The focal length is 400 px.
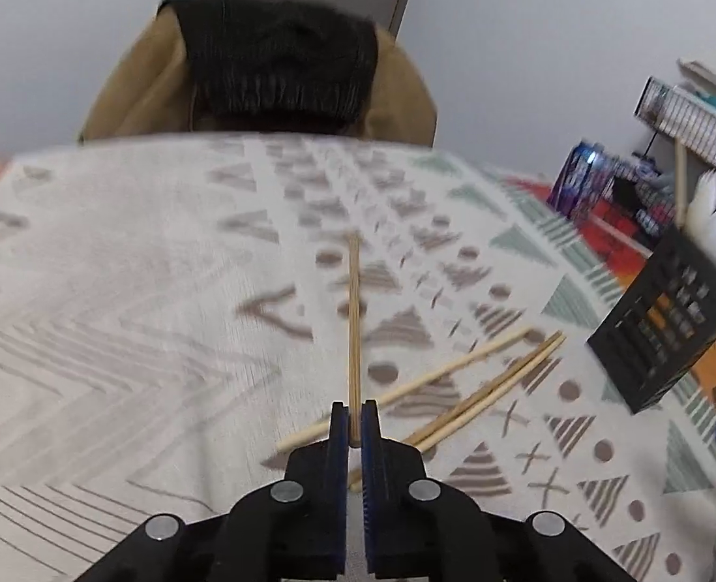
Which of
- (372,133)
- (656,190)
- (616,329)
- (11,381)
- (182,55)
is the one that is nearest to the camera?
(11,381)

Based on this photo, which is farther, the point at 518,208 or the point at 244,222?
the point at 518,208

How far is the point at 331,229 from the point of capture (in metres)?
0.303

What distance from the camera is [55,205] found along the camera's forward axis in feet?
0.810

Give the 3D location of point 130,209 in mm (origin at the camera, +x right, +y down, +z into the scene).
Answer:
(-168, -62, 260)

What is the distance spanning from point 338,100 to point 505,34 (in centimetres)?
91.4

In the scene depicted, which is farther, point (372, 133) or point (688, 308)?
point (372, 133)

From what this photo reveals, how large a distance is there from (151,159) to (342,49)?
325 millimetres

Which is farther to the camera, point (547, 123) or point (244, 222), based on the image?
point (547, 123)

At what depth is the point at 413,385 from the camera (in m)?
0.206

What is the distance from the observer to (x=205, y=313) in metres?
0.205

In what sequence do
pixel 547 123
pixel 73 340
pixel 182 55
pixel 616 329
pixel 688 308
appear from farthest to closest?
pixel 547 123
pixel 182 55
pixel 616 329
pixel 688 308
pixel 73 340

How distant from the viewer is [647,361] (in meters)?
0.230

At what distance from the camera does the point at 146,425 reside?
15.0 centimetres

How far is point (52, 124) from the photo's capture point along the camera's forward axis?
1.130 meters

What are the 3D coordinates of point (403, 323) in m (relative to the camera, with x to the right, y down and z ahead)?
(0.028, 0.020, 0.240)

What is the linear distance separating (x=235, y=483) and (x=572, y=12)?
124.3 centimetres

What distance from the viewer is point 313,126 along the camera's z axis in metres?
0.500

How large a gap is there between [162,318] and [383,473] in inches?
6.30

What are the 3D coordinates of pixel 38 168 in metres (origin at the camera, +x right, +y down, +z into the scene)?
(-0.310, -0.126, 0.286)

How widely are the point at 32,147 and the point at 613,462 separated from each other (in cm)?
186.9

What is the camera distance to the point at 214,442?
15.4 centimetres

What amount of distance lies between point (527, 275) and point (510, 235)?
0.066 metres
